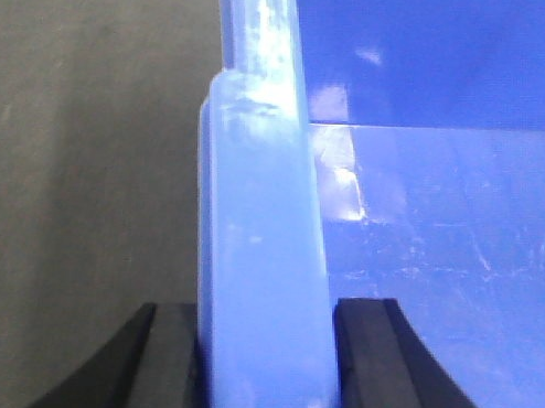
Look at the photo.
i need the depth for the blue bin at (x=471, y=300)
Report lengths in centimetres. 29.5 centimetres
What's the camera depth reading for pixel (x=64, y=271)? Report lengths in centimetres. 44.4 centimetres
How much distance separates the camera from pixel (x=2, y=290)? Report lengths in centimetres. 42.8 centimetres
Pixel (x=309, y=167) is how far from the camera? Report lengths in centimetres. 10.4 centimetres
From the viewpoint of this shot, is pixel (x=405, y=180) under 20 centimetres away? Yes or no? no
How much farther into the scene does pixel (x=346, y=62) lie than pixel (x=299, y=131)? Report lengths in centimetres. 17.0 centimetres
